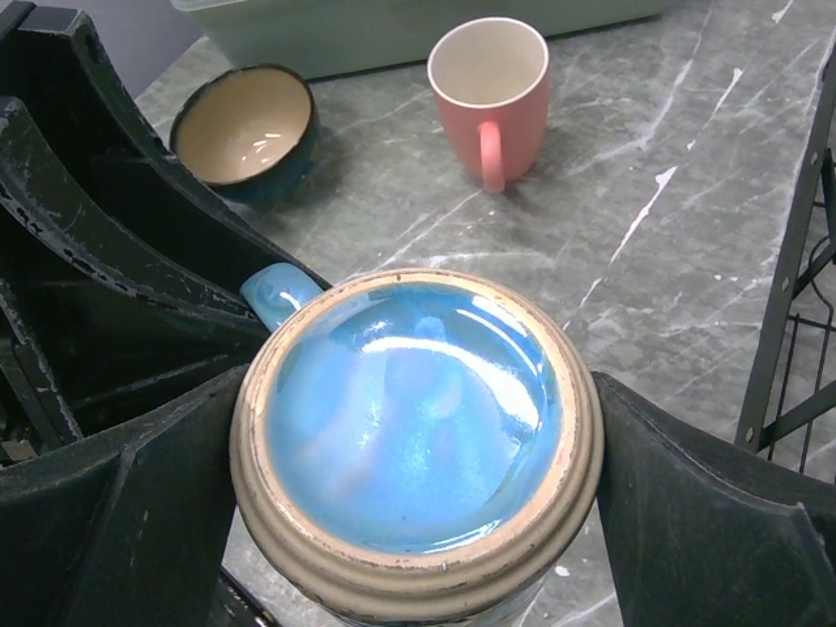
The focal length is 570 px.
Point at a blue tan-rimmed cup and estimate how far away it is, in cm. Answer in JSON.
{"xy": [417, 436], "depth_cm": 12.4}
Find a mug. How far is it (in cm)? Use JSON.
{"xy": [490, 58], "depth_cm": 41.0}
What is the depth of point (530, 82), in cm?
40.4
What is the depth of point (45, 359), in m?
0.136
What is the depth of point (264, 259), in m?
0.193
